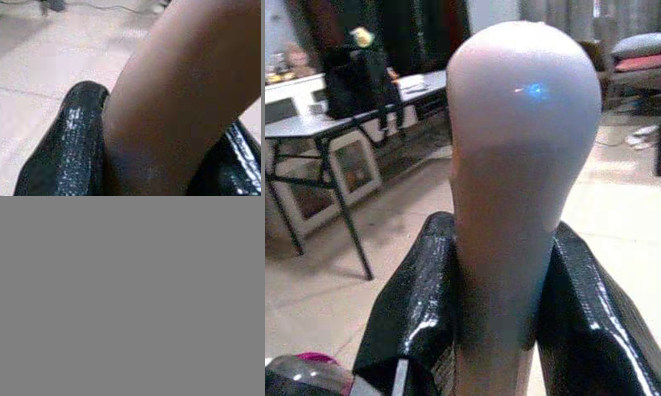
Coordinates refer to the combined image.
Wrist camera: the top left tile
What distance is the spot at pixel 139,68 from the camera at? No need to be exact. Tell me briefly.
That's 6 centimeters.

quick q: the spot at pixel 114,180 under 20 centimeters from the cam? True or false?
True.

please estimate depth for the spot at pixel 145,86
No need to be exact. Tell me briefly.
Close to 6 centimeters.

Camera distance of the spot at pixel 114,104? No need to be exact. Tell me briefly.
7 centimeters from the camera.

